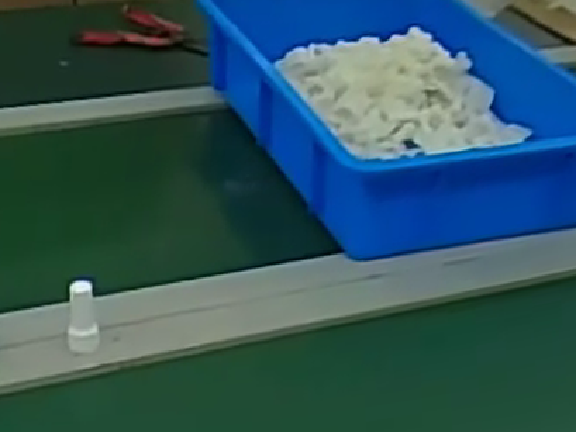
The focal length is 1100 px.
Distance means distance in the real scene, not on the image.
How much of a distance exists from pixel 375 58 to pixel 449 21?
0.113m

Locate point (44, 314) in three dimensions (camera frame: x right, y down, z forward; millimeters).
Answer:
(-166, 67, 759)

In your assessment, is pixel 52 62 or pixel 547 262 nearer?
pixel 547 262

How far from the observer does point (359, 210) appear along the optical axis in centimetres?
85.9

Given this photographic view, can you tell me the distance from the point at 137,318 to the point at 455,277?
251 millimetres

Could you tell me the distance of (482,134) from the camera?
104.7 centimetres

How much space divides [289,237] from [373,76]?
0.178m

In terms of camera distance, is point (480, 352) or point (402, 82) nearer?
point (480, 352)

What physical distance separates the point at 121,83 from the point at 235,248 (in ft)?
0.887

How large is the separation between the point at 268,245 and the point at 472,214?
0.228 metres

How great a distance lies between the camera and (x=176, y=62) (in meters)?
1.259

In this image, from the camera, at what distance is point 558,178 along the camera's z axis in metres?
0.893

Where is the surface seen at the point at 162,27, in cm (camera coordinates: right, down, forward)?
(-14.7, -22.2, 130.6)

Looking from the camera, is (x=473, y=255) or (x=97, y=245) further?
(x=97, y=245)

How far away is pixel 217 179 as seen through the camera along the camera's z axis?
1.085m

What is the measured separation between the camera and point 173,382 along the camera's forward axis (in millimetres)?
722

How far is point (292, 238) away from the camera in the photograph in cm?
104.0

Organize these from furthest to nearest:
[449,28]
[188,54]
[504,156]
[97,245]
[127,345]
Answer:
[188,54] → [449,28] → [97,245] → [504,156] → [127,345]

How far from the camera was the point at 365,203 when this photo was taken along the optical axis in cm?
85.3

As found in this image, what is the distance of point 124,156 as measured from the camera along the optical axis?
1074 millimetres

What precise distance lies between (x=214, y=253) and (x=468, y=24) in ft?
1.212

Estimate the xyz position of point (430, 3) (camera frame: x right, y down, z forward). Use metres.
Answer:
(0.153, -0.228, 1.185)

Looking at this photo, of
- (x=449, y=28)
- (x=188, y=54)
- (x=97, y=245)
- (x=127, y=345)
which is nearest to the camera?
(x=127, y=345)
